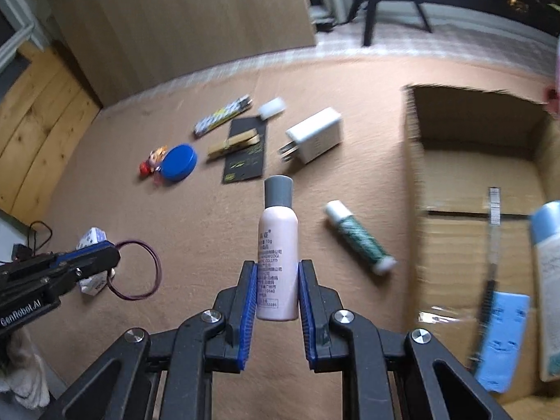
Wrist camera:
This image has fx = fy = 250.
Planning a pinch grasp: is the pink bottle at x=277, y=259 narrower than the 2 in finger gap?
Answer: Yes
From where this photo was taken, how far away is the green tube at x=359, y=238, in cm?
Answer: Roughly 18.3 cm.
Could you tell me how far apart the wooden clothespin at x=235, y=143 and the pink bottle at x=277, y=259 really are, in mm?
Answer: The distance is about 192 mm.
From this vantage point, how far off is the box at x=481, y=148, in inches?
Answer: Close to 7.3 in.
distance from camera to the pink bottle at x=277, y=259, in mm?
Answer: About 110 mm.
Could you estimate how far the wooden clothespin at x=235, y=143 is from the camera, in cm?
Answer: About 27.3 cm.
